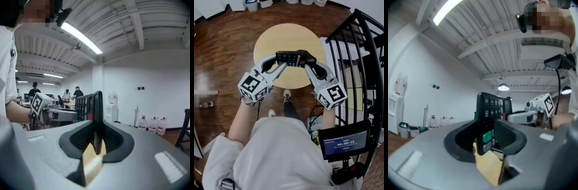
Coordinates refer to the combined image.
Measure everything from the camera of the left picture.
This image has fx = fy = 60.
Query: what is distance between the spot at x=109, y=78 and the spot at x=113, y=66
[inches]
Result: 20.3 inches.
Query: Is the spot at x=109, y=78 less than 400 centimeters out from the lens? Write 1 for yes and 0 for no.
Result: 1
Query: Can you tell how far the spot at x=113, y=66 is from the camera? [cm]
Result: 188.4 centimeters.
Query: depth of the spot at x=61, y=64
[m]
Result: 2.060 meters.
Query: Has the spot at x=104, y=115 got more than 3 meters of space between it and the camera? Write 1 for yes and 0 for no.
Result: 0
